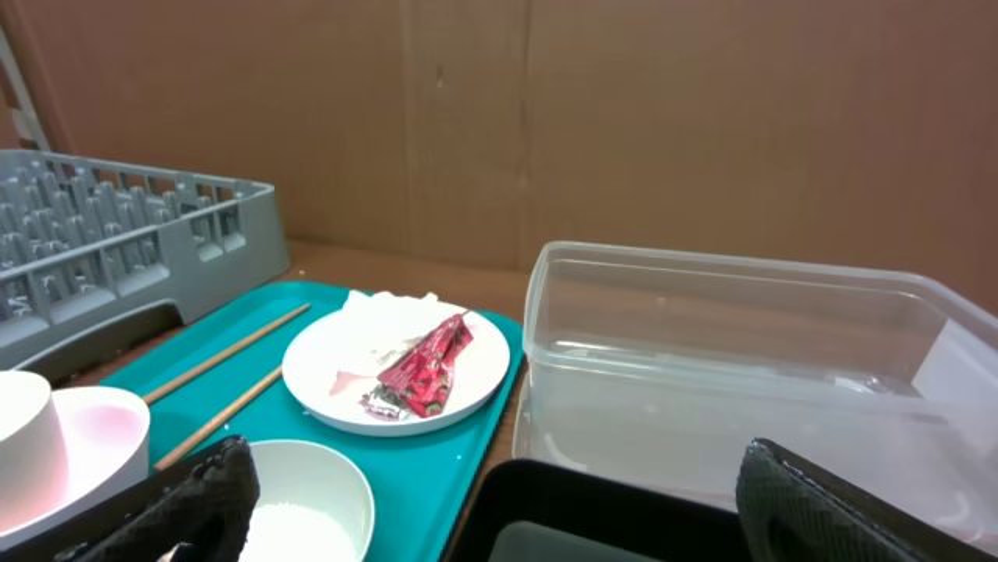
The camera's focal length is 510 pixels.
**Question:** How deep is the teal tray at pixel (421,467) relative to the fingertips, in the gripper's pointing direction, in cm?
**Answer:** 18.3 cm

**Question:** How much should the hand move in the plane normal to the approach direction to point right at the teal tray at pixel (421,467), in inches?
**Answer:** 2.0 in to the left and 7.2 in down

